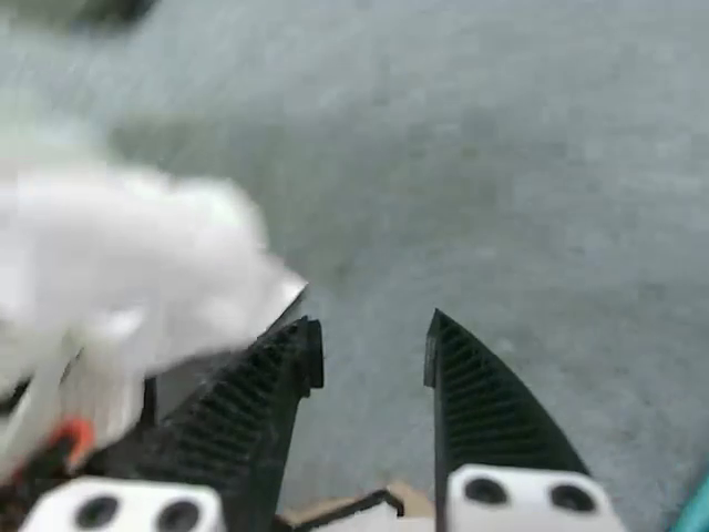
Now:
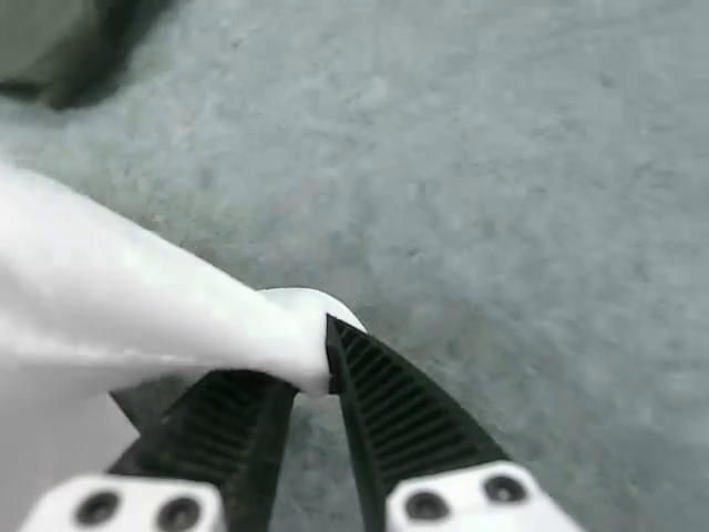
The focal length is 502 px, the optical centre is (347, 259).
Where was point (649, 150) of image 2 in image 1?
out of view
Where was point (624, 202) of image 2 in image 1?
out of view
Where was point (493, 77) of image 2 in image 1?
out of view
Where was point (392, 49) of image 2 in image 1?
out of view
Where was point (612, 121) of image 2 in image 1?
out of view
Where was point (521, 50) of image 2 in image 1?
out of view
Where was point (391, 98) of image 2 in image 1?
out of view
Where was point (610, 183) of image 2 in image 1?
out of view
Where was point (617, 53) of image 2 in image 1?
out of view
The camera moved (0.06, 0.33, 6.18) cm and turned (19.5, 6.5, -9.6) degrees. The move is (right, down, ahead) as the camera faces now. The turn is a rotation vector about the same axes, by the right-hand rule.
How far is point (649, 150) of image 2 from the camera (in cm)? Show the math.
Same point in image 1: out of view, so can't triangulate
Depth ~ 24.4 cm
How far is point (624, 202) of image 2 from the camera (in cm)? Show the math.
Same point in image 1: out of view, so can't triangulate
Depth ~ 23.6 cm
